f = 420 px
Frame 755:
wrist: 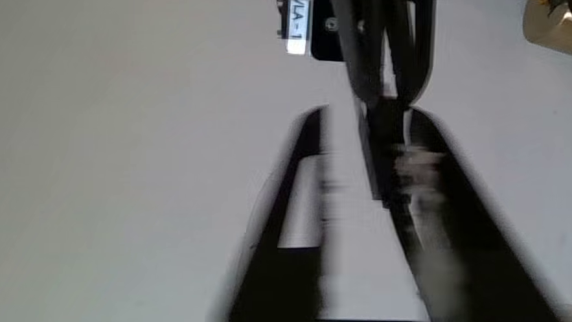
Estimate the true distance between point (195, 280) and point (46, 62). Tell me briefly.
The distance is about 289 mm.
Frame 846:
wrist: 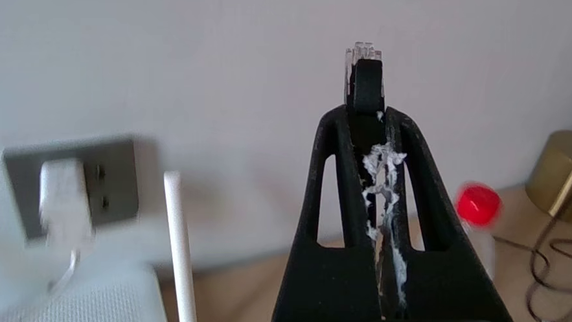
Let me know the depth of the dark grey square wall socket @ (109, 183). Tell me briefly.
Estimated at 361 mm.
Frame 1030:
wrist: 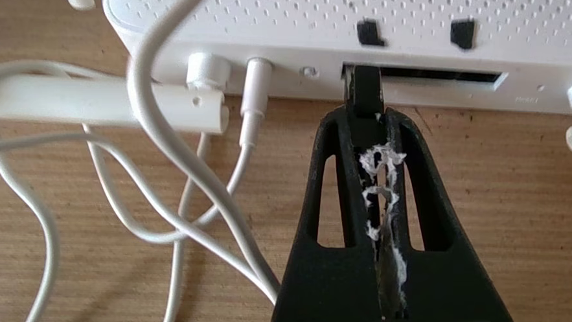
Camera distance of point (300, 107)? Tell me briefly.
Its depth is about 158 mm.
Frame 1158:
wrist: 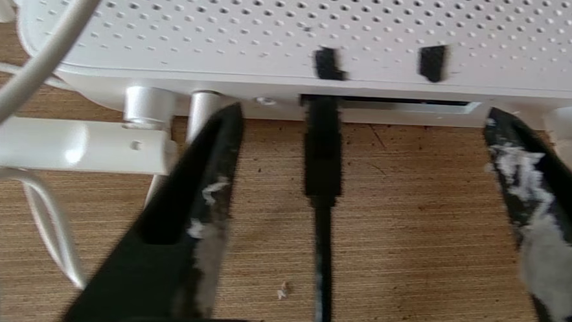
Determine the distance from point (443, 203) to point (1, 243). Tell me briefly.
Approximately 142 mm.
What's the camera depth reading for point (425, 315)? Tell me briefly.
It's 136 mm away.
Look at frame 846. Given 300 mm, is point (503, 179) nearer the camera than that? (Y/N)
N
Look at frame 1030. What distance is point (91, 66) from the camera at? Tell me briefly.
167 mm or so.
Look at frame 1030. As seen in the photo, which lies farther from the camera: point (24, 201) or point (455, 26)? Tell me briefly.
It would be point (24, 201).
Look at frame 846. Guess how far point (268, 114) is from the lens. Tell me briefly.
Depth: 396 mm.
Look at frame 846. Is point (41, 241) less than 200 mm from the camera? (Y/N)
N
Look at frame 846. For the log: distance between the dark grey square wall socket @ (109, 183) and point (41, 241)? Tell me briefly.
Estimated: 74 mm.
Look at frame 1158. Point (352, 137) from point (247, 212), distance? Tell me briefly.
Roughly 44 mm.
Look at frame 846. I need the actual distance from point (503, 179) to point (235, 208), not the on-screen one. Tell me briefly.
About 457 mm, straight-line.
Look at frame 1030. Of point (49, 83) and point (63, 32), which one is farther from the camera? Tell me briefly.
Point (63, 32), by depth.
